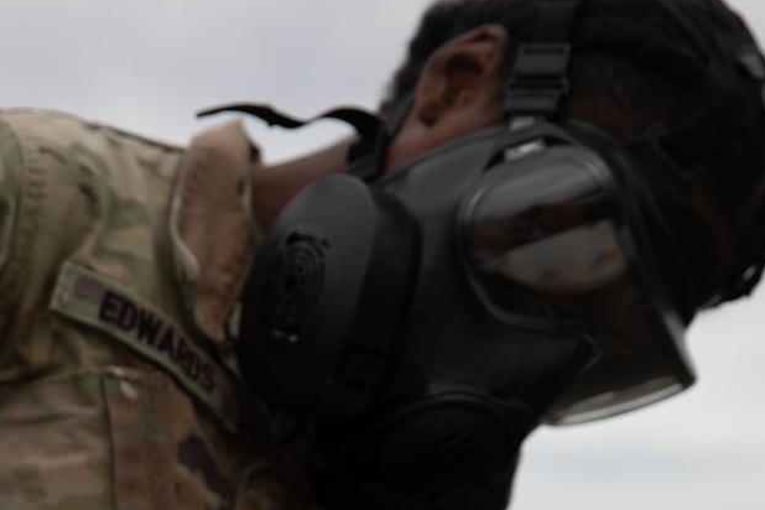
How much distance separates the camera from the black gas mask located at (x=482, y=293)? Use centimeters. 146.6 centimeters
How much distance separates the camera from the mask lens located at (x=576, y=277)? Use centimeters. 147.2 centimeters
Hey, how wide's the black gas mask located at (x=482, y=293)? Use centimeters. 23.1 centimeters
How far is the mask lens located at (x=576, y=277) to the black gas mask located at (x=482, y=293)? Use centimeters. 4.9 centimeters
